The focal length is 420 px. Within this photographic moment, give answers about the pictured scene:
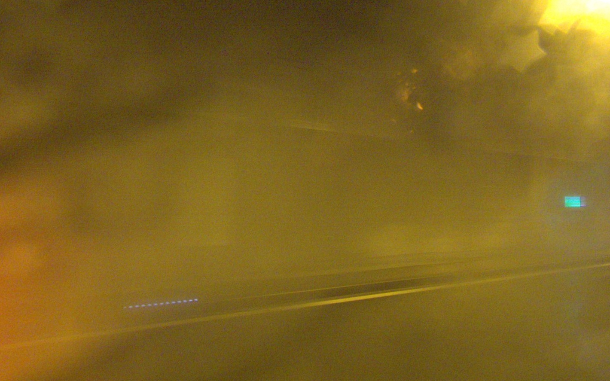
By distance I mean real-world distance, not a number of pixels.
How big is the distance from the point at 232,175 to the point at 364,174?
293 cm

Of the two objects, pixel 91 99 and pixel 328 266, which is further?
pixel 328 266

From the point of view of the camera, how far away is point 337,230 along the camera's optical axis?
8113 mm

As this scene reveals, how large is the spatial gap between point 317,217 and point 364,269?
141 centimetres

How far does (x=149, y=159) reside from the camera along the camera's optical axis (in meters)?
6.15

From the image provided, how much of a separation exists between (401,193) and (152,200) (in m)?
5.21

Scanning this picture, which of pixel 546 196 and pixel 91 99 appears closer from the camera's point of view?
pixel 91 99

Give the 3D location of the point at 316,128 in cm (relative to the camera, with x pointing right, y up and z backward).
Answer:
(21, 110, -787)

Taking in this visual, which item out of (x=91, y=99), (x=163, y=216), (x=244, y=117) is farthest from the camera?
(x=244, y=117)

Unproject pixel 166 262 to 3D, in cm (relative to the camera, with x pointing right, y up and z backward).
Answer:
(-212, -105, -628)

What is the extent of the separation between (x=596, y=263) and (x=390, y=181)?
5.47 metres

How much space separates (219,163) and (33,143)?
2.64 m

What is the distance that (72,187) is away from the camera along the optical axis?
5545 mm

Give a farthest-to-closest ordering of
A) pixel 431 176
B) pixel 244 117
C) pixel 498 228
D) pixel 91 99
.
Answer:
pixel 498 228 > pixel 431 176 > pixel 244 117 > pixel 91 99

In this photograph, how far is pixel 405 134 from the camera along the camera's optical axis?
929 cm

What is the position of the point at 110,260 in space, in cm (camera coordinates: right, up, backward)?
(-285, -99, -598)

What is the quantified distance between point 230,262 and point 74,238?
2.30 meters

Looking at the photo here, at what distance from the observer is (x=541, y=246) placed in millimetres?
11974

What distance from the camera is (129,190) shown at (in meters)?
6.26

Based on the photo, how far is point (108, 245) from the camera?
593cm

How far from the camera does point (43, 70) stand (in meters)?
5.27

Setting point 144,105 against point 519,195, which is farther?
point 519,195

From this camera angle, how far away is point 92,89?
5.63 m
